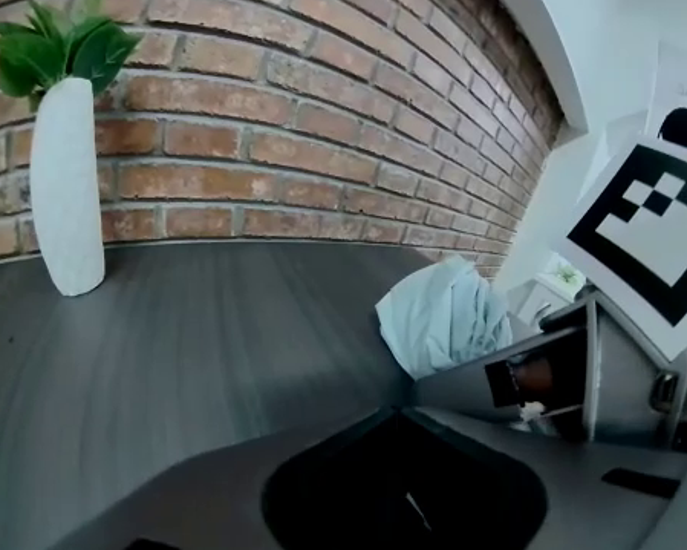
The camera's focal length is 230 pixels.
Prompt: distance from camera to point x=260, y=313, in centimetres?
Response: 23.8 cm, roughly.

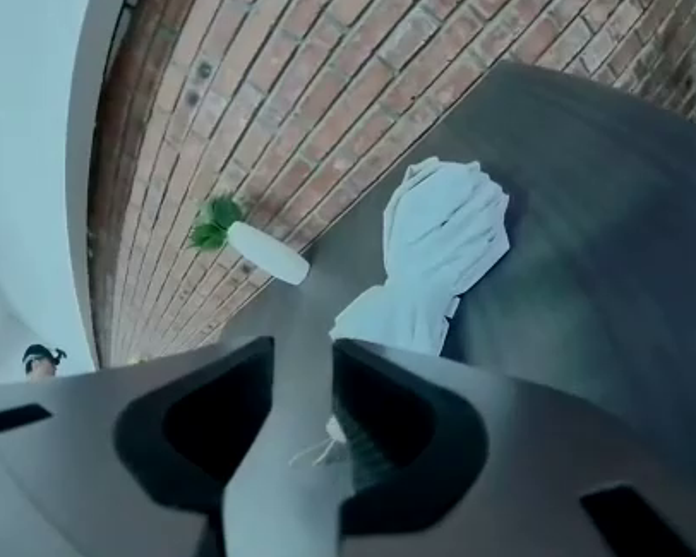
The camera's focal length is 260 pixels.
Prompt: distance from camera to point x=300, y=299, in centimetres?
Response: 56.2 cm, roughly.

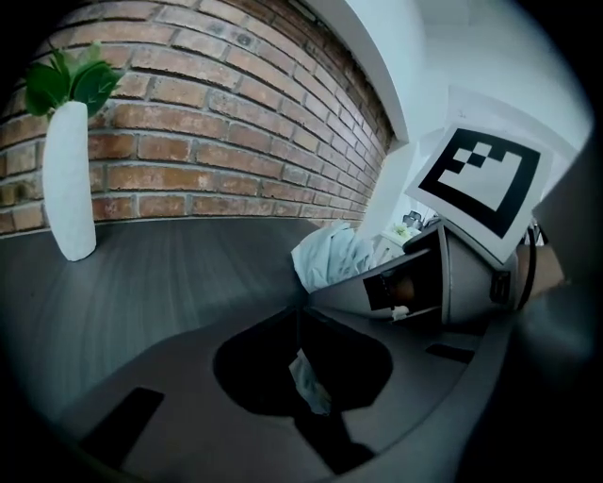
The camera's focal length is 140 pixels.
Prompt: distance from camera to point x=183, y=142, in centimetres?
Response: 20.4 cm, roughly.

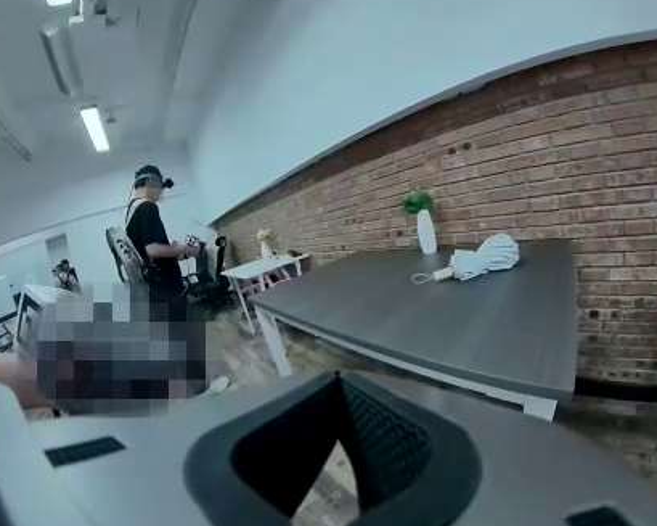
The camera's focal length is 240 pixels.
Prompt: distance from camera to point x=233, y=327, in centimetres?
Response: 286.0 cm, roughly.

